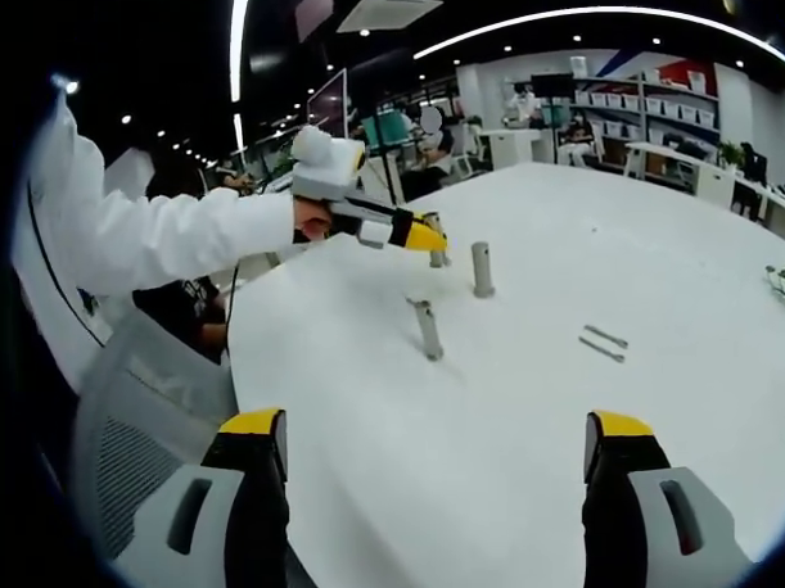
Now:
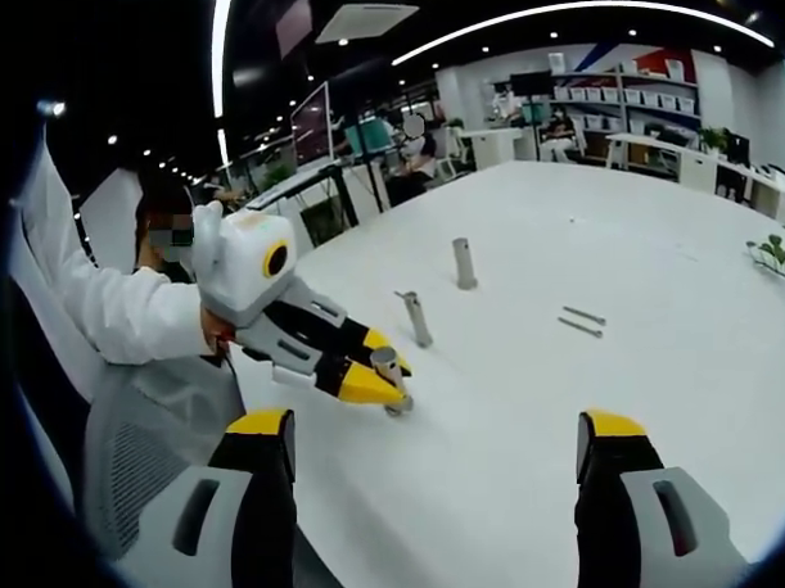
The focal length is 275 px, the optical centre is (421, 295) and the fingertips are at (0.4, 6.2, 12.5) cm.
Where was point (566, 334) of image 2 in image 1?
[586, 356]
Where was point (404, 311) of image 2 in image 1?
[414, 319]
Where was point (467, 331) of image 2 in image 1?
[481, 345]
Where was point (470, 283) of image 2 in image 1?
[488, 291]
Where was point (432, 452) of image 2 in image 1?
[434, 463]
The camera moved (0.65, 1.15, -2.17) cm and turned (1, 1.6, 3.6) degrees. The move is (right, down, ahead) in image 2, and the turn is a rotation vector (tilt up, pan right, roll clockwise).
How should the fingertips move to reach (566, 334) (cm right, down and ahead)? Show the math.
In image 1: (586, 356)
Lens distortion: too large to triangulate
Estimated depth ≈ 24.5 cm
Right of the camera ≈ 14.4 cm
Down from the camera ≈ 3.9 cm
From the fingertips = (right, down, depth) - fingertips = (14.4, 3.9, 24.5) - (0.4, 6.2, 12.5) = (14.0, -2.3, 12.0) cm
Would closing now pinch that exact spot? no
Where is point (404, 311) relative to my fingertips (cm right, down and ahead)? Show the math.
In image 1: (414, 319)
Lens distortion: too large to triangulate
Estimated depth ≈ 34.0 cm
Right of the camera = (x - centre x) × depth / focal length = (404 - 421) × 34.0 / 275 = -2.1 cm
Down from the camera = (y - centre y) × depth / focal length = (311 - 295) × 34.0 / 275 = 2.0 cm
From the fingertips = (right, down, depth) - fingertips = (-2.1, 2.0, 34.0) - (0.4, 6.2, 12.5) = (-2.5, -4.2, 21.5) cm
Would closing now pinch that exact spot? no
